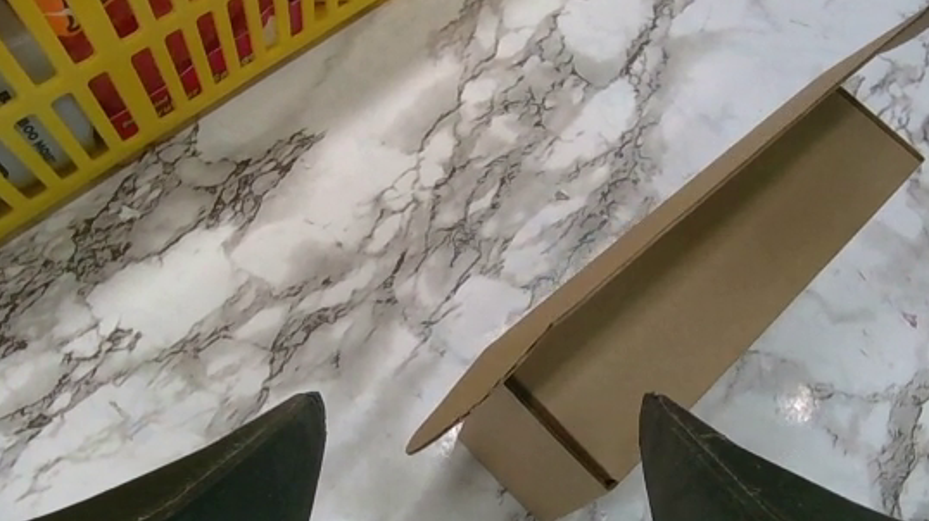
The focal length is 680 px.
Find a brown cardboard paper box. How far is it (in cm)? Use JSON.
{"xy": [655, 318], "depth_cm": 20.7}
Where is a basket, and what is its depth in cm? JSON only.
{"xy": [107, 23], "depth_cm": 23.0}
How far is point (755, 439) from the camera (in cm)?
29.6
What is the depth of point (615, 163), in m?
0.341
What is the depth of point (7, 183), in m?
0.249
